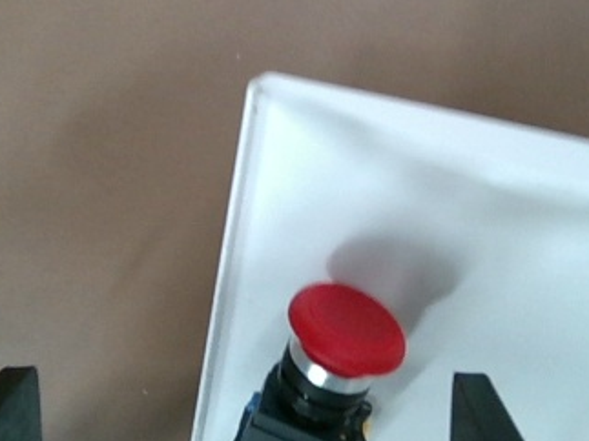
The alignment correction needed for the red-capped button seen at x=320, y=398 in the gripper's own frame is 1.9 cm to the right and 3.4 cm down.
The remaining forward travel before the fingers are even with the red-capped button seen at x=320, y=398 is 6.3 cm.
